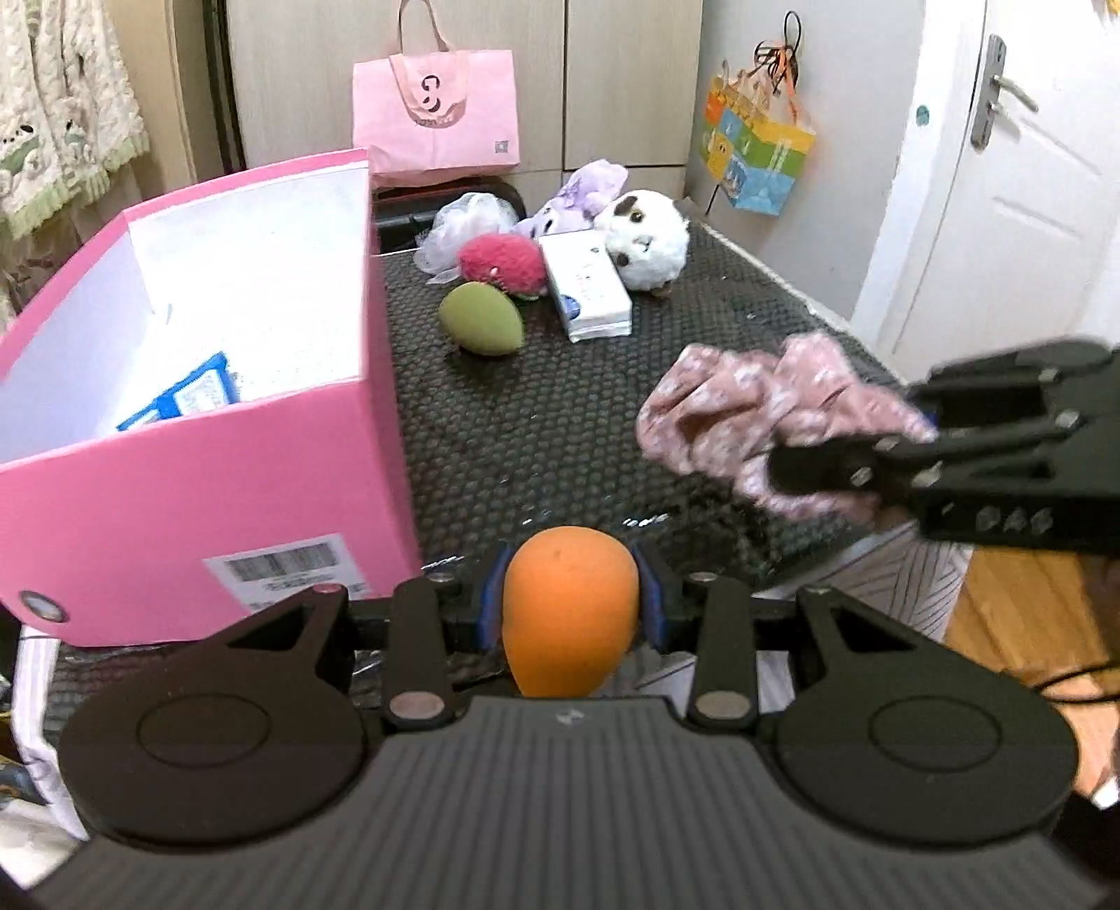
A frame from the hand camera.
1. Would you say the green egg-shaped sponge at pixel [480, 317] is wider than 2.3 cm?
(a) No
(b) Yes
(b) Yes
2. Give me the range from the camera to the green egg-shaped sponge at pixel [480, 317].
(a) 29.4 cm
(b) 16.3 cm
(a) 29.4 cm
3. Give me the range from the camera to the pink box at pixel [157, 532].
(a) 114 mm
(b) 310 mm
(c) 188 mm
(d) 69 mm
(a) 114 mm
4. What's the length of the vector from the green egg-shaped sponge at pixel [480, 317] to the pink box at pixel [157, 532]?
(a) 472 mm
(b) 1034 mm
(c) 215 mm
(c) 215 mm
